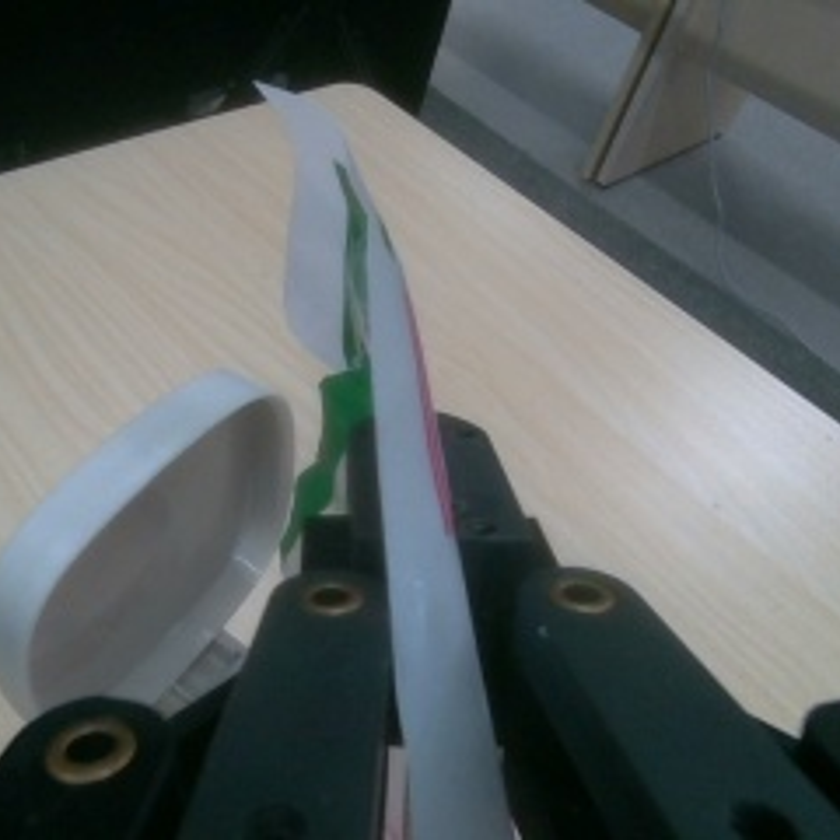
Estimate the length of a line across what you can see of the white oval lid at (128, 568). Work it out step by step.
Real size ≈ 6.9 cm
Edges: (12, 702), (279, 396)
Apparent size = √((279 − 12)² + (702 − 396)²) = 406 px
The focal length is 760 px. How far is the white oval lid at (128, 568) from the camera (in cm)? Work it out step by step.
Depth = focal length × real size / apparent size = 760 × 6.9 / 406 = 12.9 cm
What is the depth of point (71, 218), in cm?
42.8
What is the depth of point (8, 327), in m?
0.373
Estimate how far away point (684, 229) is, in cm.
169.7
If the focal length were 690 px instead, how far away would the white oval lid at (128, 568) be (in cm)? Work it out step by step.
Depth = focal length × real size / apparent size = 690 × 6.9 / 406 = 11.7 cm
